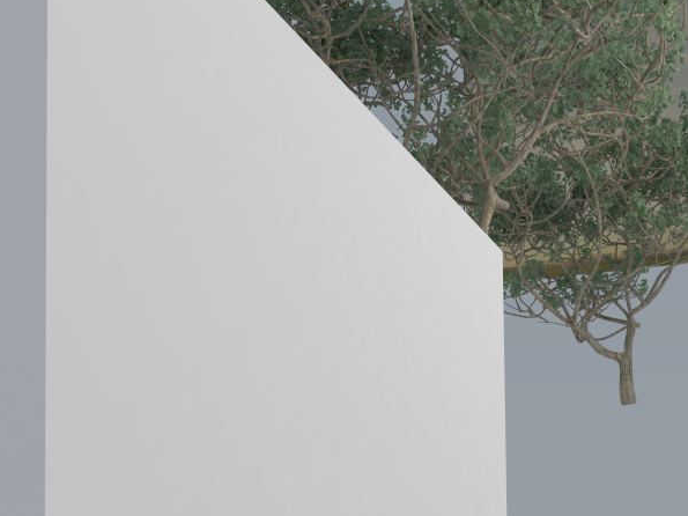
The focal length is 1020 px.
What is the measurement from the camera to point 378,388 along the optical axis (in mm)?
3535

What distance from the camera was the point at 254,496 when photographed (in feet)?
8.28

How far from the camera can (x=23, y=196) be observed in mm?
1868

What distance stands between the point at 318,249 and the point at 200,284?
78 centimetres

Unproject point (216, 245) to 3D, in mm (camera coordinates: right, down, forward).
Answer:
(-298, -25, 2457)

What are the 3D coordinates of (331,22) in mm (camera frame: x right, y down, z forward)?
(-88, -1809, 8401)

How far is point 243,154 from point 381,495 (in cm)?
140

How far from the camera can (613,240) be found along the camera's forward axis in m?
19.4

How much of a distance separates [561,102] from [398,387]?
9828mm

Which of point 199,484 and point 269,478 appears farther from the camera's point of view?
point 269,478

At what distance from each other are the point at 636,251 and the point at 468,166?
6.80 metres

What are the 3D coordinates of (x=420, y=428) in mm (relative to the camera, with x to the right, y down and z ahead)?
(302, 673, 4003)

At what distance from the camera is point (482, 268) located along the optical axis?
533 centimetres

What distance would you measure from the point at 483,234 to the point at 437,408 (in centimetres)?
140

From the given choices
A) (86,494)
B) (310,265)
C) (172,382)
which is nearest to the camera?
(86,494)

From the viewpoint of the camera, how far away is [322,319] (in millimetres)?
3068

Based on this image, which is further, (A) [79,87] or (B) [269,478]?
(B) [269,478]

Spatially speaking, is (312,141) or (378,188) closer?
(312,141)

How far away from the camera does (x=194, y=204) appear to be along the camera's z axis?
2372 mm

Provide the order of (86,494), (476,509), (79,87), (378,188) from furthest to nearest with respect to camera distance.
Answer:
(476,509) → (378,188) → (79,87) → (86,494)

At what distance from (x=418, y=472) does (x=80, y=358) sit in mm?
2275

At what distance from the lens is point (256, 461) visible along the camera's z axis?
2547 millimetres

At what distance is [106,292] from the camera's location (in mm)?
1997
